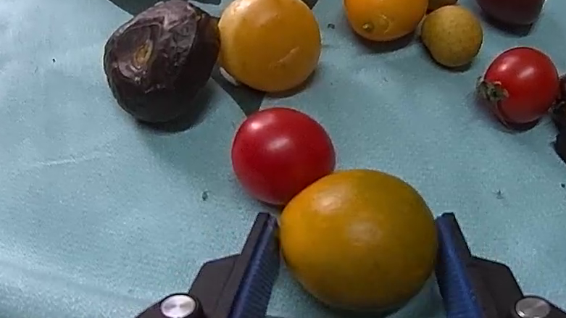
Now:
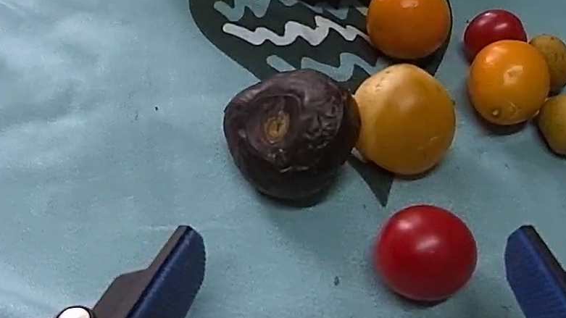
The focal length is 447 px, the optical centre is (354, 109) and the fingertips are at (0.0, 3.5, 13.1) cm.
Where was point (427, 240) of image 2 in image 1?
[278, 141]
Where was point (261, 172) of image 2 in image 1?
[131, 97]
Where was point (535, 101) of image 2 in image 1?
[411, 14]
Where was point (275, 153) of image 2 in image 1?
[139, 76]
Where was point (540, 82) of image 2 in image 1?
out of view
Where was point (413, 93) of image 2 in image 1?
[268, 8]
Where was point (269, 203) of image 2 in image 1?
[147, 129]
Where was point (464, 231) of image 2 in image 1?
[320, 133]
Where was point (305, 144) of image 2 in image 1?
[163, 63]
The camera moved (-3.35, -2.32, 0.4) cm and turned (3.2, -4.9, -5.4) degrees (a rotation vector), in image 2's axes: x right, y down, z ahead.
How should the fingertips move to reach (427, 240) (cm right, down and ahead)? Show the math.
Same point in image 1: (278, 141)
Lens distortion: small
Corrected for the turn = (278, 141) rotated by (-3.2, 4.9, 5.4) degrees = (313, 160)
Disparity in x = 313 - 427 = -114 px
Pixels from centre = 313 - 354 = -41 px
Depth = (focal length * move right - pixels from centre * move ahead) / disparity = (447 * (-3.35) - (-41) * 0.4) / (-114) = (-1497.45 - (-16.4)) / (-114) = -1481.05 / (-114) = 13.0 cm
Right of the camera ≈ 2.2 cm
Down from the camera ≈ 4.0 cm
From the fingertips = (right, down, depth) - fingertips = (2.2, 4.0, 13.0) - (0.0, 3.5, 13.1) = (2.2, 0.5, -0.1) cm
Between the fingers? maybe
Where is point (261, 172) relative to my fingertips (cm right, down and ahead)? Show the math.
Same point in image 1: (131, 97)
Lens distortion: too large to triangulate
Depth by eye ≈ 14.1 cm
Right of the camera = (x - centre x) * depth / focal length = (261 - 354) * 14.1 / 447 = -2.9 cm
Down from the camera = (y - centre y) * depth / focal length = (172 - 109) * 14.1 / 447 = 2.0 cm
From the fingertips = (right, down, depth) - fingertips = (-2.9, 2.0, 14.1) - (0.0, 3.5, 13.1) = (-2.9, -1.5, 1.0) cm
Between the fingers? maybe
